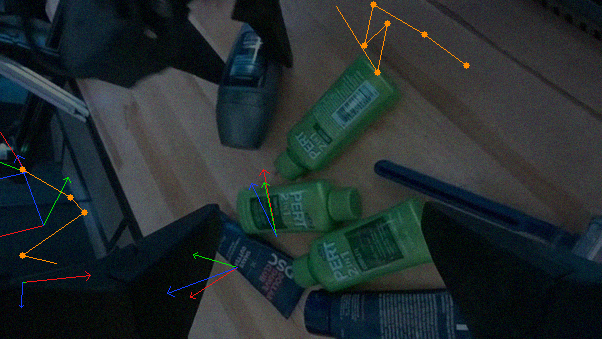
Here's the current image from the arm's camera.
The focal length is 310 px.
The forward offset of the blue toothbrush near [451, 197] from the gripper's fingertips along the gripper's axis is 2.5 inches.
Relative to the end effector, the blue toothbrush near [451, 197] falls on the right.
